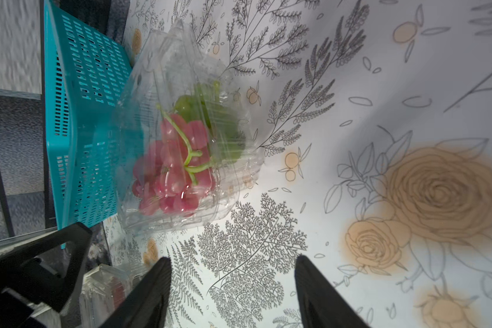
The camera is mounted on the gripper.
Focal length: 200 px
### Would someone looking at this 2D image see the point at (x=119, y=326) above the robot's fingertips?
no

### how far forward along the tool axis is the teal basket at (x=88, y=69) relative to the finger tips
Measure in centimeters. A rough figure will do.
21 cm

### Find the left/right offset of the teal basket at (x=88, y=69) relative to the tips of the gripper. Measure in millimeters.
183 mm to the left

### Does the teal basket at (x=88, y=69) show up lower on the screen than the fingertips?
no

